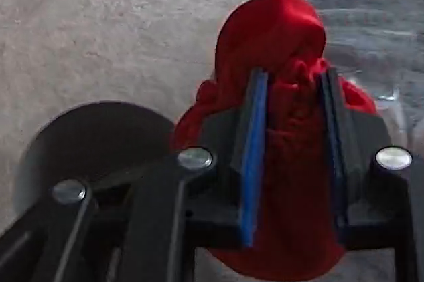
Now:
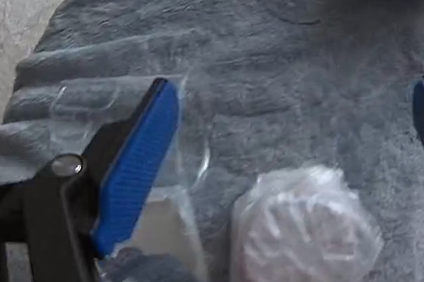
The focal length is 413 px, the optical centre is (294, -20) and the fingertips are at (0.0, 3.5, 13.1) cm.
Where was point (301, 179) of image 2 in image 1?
out of view
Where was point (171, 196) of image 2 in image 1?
[391, 106]
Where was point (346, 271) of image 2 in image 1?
out of view
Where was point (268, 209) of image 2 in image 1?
out of view
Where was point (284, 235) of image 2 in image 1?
out of view
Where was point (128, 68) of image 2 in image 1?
[340, 29]
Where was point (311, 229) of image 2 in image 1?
out of view
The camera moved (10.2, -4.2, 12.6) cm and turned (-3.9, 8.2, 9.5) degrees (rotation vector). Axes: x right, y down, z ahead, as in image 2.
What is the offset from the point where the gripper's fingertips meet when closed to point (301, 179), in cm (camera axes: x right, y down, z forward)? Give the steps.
Match in image 1: out of view, so can't triangulate
Estimated depth ≈ 17.5 cm
Right of the camera ≈ 0.3 cm
Down from the camera ≈ 9.3 cm
Offset = (right, down, depth) - fingertips = (0.3, 9.3, 17.5) - (0.0, 3.5, 13.1) = (0.3, 5.8, 4.4) cm
Between the fingers? no
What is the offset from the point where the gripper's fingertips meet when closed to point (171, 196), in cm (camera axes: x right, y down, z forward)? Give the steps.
Match in image 1: (391, 106)
Lens distortion: too large to triangulate
Estimated depth ≈ 17.4 cm
Right of the camera ≈ -6.0 cm
Down from the camera ≈ 10.5 cm
Offset = (right, down, depth) - fingertips = (-6.0, 10.5, 17.4) - (0.0, 3.5, 13.1) = (-6.0, 7.0, 4.3) cm
Between the fingers? no
